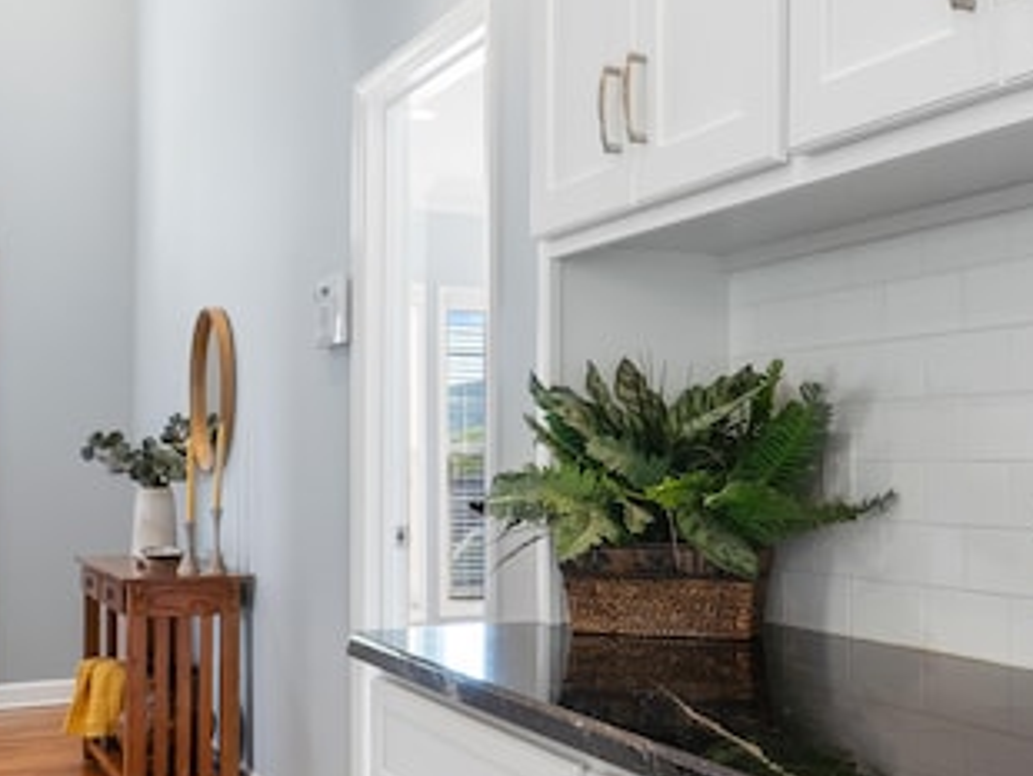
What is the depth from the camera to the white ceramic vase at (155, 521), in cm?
541.4
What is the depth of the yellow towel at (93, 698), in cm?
503.1
